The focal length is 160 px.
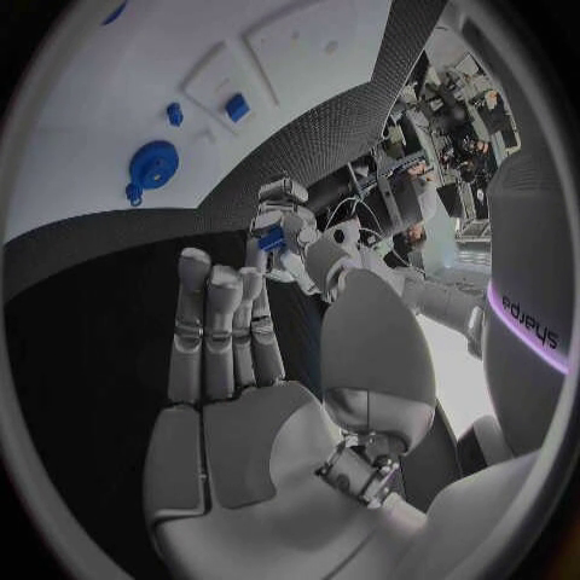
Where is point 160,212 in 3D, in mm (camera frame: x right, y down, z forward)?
(-224, -110, 227)

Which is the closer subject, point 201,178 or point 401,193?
point 201,178

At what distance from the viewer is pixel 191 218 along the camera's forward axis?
0.326m

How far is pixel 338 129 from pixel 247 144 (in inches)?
9.05

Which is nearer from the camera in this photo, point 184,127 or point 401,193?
point 184,127

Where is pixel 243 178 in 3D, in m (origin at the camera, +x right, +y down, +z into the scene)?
(-0.092, -0.195, 0.318)

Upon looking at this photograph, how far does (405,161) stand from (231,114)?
4.329 feet

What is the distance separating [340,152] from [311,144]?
0.606 feet

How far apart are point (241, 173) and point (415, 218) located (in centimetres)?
129.2

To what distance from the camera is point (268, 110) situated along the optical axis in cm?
17.0

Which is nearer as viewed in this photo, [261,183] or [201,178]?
[201,178]

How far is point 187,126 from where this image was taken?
0.414ft

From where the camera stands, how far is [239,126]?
0.174 m

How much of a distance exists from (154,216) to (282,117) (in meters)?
0.255

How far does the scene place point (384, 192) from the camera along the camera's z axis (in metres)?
0.945

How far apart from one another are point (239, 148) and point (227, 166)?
39 mm

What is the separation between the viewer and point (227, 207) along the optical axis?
0.401 metres

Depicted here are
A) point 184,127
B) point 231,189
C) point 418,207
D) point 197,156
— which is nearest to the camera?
point 184,127

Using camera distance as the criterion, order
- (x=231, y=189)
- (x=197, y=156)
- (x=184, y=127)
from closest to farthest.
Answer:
(x=184, y=127) < (x=197, y=156) < (x=231, y=189)

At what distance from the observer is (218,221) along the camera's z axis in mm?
448

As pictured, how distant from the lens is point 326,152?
40.2cm

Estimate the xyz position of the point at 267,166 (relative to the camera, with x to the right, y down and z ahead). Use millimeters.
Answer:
(-40, -223, 328)

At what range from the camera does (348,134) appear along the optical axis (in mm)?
337
